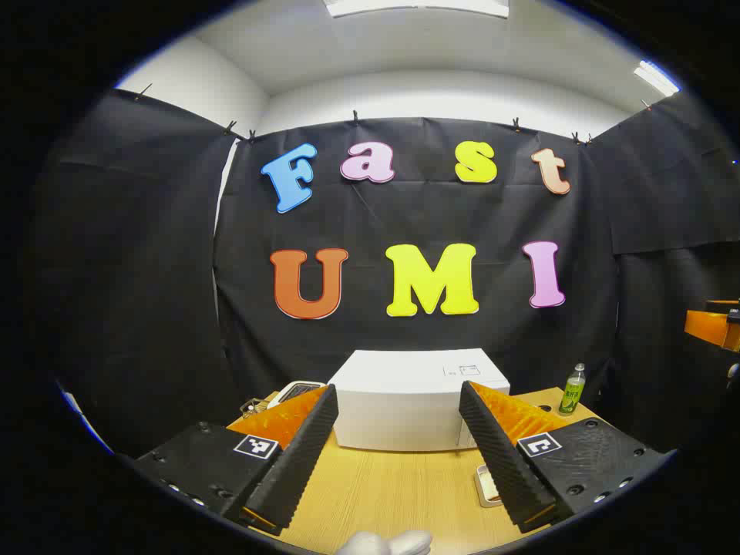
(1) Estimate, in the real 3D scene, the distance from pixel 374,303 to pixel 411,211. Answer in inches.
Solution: approximately 16.4 inches
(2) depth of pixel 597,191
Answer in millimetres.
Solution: approximately 712 millimetres
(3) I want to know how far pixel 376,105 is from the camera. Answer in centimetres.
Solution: approximately 94.0 centimetres
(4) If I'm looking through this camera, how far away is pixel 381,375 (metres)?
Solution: approximately 0.529 metres
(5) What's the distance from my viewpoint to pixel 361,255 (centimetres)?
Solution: approximately 90.9 centimetres
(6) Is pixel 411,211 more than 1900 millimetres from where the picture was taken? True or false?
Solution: false
